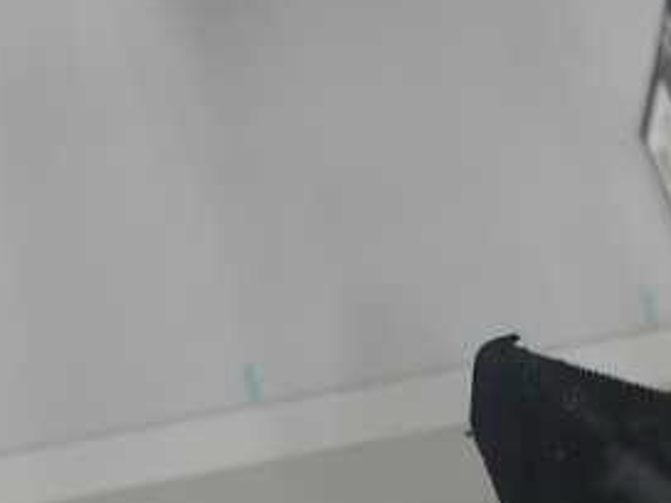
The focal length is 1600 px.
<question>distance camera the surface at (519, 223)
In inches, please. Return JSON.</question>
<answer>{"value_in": 15.9}</answer>
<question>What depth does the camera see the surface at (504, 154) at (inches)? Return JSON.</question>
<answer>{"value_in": 16.4}</answer>
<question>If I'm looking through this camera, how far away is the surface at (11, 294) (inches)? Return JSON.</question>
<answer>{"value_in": 15.7}</answer>
